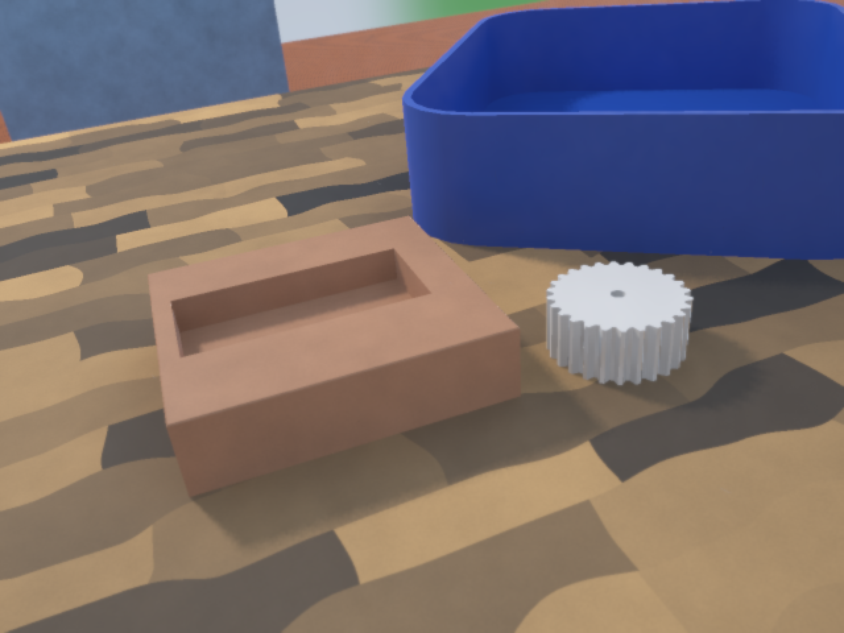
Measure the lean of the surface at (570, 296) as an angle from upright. About 90 deg
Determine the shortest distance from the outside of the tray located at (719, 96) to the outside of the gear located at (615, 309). About 5.6cm
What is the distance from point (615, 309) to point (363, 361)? About 9.5cm
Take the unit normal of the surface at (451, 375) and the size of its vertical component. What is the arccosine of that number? About 90 deg
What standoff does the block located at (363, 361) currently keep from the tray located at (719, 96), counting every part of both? About 3.4cm
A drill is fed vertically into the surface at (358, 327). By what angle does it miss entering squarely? About 0 deg
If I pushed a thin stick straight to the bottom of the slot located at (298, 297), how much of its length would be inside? About 1.5cm
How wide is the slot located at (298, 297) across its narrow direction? About 4.4cm
